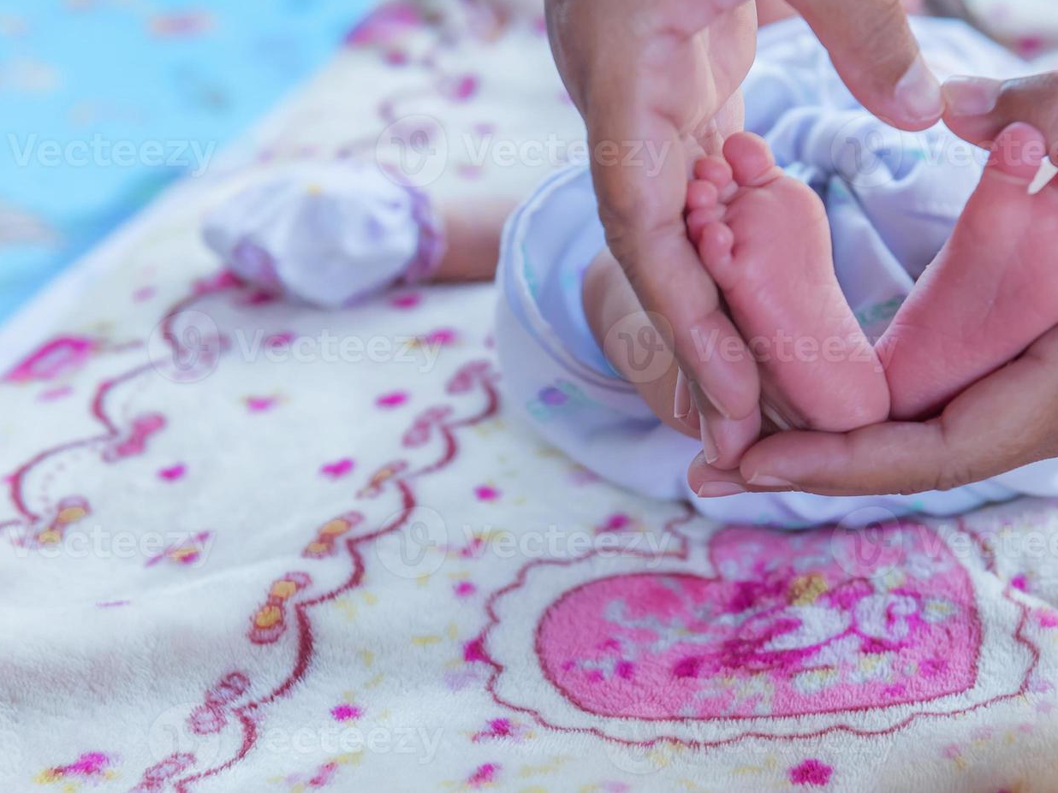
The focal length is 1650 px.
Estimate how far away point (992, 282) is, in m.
0.359
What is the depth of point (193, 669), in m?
0.394
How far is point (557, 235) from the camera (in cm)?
47.0
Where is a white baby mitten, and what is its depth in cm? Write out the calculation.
Location: (327, 232)
Edge pixels: (204, 232), (442, 232)
Size in the image = 442 - 204 = 238 px
Actual size ≈ 8.0 cm
Distance = focal length · actual size / size in the image = 1650 · 8.0 / 238 = 55.5 cm
